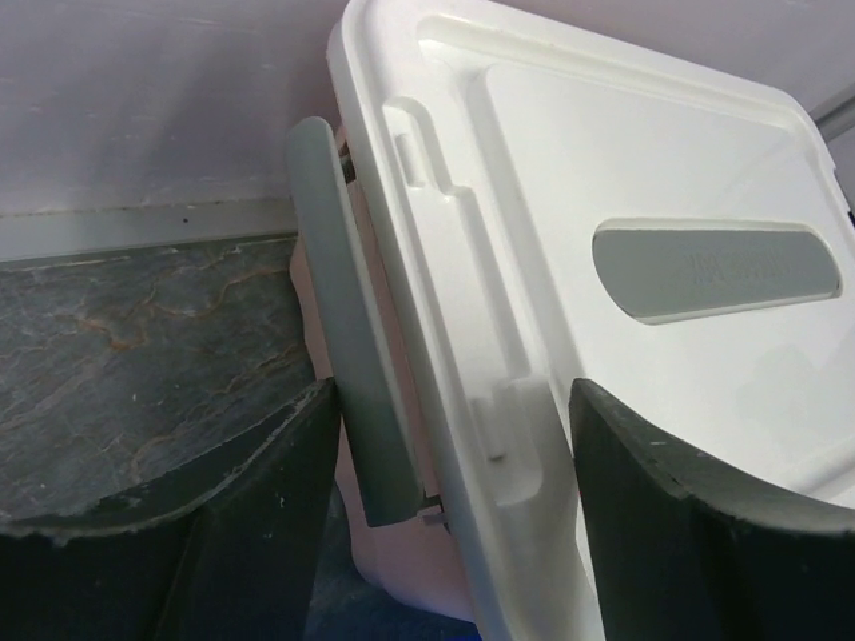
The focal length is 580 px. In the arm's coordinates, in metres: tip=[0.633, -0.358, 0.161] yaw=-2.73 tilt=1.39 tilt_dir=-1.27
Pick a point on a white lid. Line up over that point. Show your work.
White lid: at (543, 136)
Going straight down, the gripper lands at: (455, 394)
Gap right in the image ~ 0.019 m
Gap up in the image ~ 0.082 m
Image right, in the arm's axes = (cos(yaw), sin(yaw)) = (cos(-2.73), sin(-2.73)) = (-0.916, -0.400)
Image up, in the arm's axes = (-sin(yaw), cos(yaw)) = (0.400, -0.916)
Move = gap right * image right + gap up * image up = 0.019 * (-0.916, -0.400) + 0.082 * (0.400, -0.916) = (0.015, -0.083) m
New position = tip + move = (0.633, -0.358) + (0.015, -0.083) = (0.648, -0.441) m
Length of the move = sqrt(0.015**2 + (-0.083)**2) = 0.084 m
Lined up before moving (within 0.02 m)? 0.084 >= 0.02, so no
